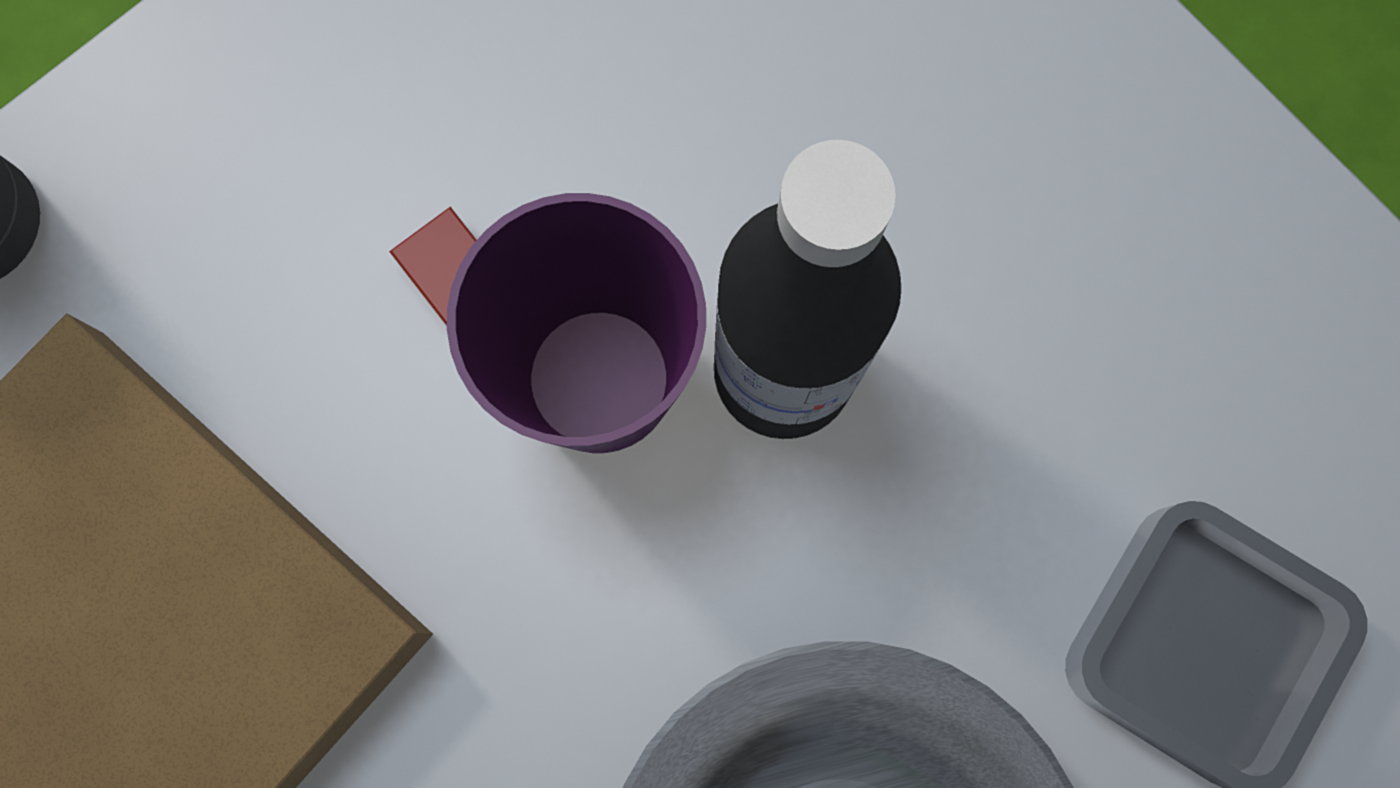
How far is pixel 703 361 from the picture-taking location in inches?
23.39

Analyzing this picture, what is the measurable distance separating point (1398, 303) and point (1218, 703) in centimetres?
19.0

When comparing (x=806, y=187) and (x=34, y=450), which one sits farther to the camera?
(x=34, y=450)

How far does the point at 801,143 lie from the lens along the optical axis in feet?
2.007

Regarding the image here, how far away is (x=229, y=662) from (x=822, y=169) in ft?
1.032

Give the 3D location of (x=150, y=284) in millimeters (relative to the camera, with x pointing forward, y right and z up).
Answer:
(600, -235, 47)

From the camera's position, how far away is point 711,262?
60.2 centimetres

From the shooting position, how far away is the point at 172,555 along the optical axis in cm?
54.2

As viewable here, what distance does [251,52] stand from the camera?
61.9 centimetres

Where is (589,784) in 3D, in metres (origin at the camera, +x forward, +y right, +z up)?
(0.562, -0.044, -0.157)

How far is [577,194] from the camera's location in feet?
1.603

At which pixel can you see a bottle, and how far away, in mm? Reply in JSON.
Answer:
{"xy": [807, 293], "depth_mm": 409}

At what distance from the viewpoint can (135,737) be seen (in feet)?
1.737

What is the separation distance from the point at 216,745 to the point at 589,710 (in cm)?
14.3

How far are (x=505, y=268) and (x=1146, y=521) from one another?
0.281m

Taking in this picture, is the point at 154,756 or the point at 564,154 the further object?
the point at 564,154

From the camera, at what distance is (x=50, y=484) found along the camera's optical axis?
54.7 cm
